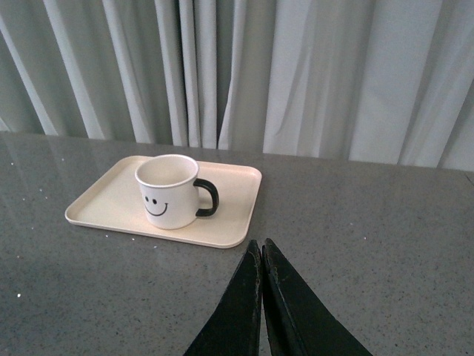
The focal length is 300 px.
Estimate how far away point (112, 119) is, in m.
0.76
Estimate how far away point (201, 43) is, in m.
0.57
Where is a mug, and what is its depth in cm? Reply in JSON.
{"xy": [178, 208], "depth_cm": 43.7}
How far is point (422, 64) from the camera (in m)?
0.49
